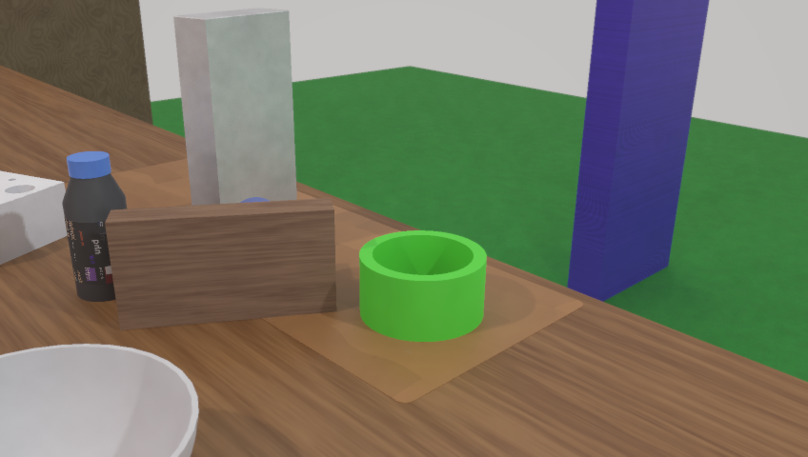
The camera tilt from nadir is 69°.
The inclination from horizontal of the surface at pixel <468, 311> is 90°.
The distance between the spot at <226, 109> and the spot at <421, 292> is 227 millimeters.
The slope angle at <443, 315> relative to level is 90°.
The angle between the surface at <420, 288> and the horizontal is 90°.
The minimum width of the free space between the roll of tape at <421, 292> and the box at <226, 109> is 131 millimeters.
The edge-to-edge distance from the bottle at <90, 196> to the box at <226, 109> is 59 millimeters.
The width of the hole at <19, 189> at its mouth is 25 millimeters.
